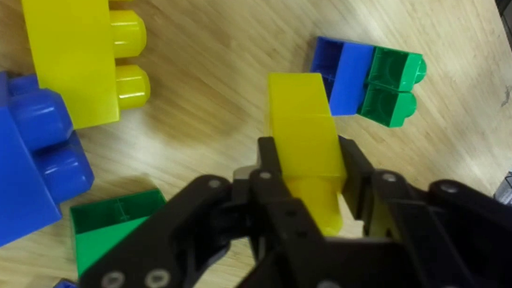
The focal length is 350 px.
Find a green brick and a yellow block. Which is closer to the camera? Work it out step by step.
Green brick: at (106, 220), depth ≈ 23.5 cm
Yellow block: at (83, 34), depth ≈ 17.2 cm
Comparison: 17.2 < 23.5
Closer to the camera: yellow block
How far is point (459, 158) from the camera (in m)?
0.530
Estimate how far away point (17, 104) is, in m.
0.150
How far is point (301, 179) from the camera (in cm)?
14.3
